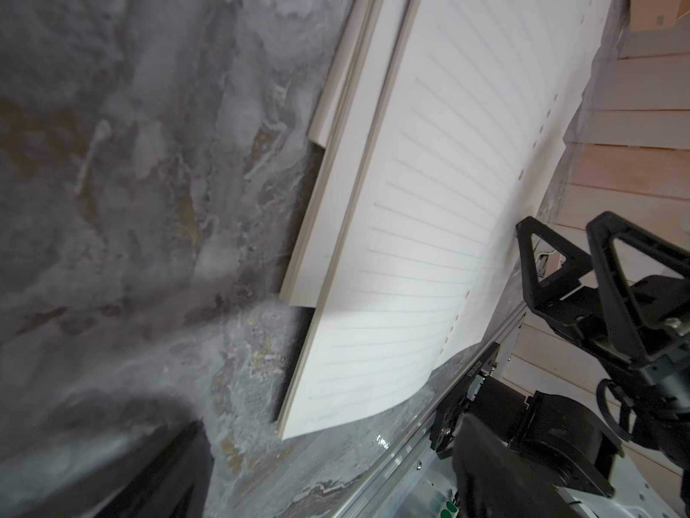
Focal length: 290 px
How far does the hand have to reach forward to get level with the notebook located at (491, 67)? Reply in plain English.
About 83 mm.

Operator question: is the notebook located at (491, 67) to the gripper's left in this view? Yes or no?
no

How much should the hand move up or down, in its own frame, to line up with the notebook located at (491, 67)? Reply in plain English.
It's 103 mm up in the gripper's frame.

